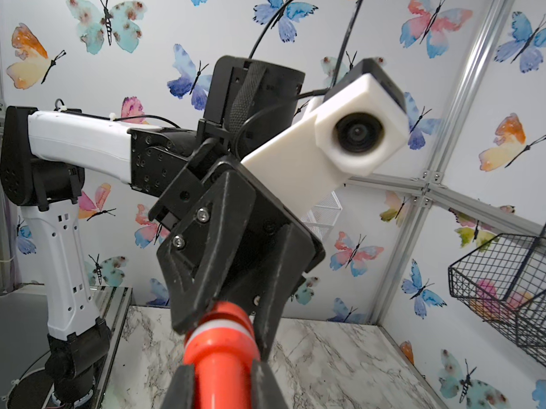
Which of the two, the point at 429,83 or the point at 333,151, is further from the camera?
The point at 429,83 is farther.

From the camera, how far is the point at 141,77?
Approximately 24.3 inches.

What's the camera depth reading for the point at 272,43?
It's about 27.1 inches away.

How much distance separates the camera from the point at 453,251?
31.3 inches.

